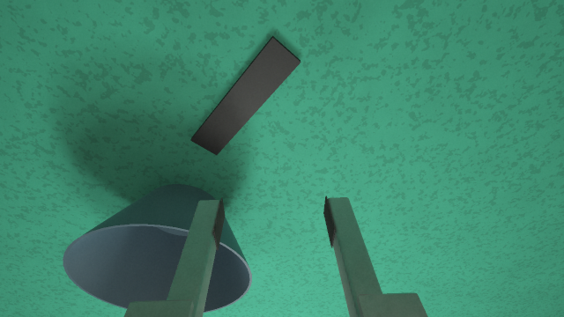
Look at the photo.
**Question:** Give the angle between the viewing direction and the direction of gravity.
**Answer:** 40°

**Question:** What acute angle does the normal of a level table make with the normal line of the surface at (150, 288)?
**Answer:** 64°

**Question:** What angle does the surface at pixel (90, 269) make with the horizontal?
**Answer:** 65°

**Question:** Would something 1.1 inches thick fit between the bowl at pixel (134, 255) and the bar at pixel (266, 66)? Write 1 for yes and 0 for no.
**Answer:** 1

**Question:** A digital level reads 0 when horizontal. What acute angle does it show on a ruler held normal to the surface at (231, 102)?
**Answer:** 90°

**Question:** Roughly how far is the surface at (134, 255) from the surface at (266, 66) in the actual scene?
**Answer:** 8.8 inches

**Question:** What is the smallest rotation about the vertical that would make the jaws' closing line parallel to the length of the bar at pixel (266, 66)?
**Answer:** 49°

